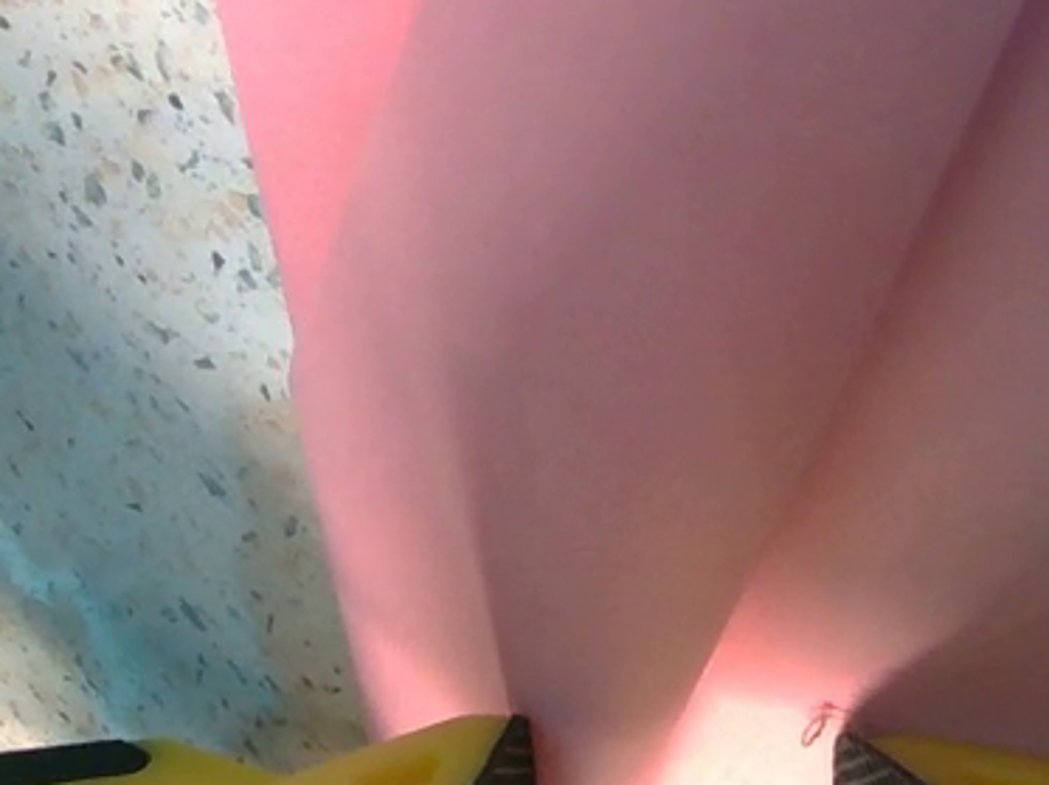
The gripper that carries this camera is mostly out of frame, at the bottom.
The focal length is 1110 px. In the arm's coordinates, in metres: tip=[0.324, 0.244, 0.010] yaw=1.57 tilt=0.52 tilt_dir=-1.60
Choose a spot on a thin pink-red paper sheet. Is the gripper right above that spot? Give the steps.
Thin pink-red paper sheet: at (926, 173)
Where the gripper would land: (717, 754)
Offset right in the image: about 0.015 m
Offset up in the image: about 0.053 m
Image right, in the arm's axes = (cos(yaw), sin(yaw)) = (cos(1.57), sin(1.57)) = (0.001, 1.000)
Image up, in the arm's axes = (-sin(yaw), cos(yaw)) = (-1.000, 0.001)
Move = offset right * image right + offset up * image up = 0.015 * (0.001, 1.000) + 0.053 * (-1.000, 0.001) = (-0.053, 0.015) m
Target = tip + move = (0.324, 0.244) + (-0.053, 0.015) = (0.271, 0.259) m
Distance to move = sqrt((-0.053)^2 + 0.015^2) = 0.055 m
Lined up (within 0.02 m)? 0.055 >= 0.02, so no
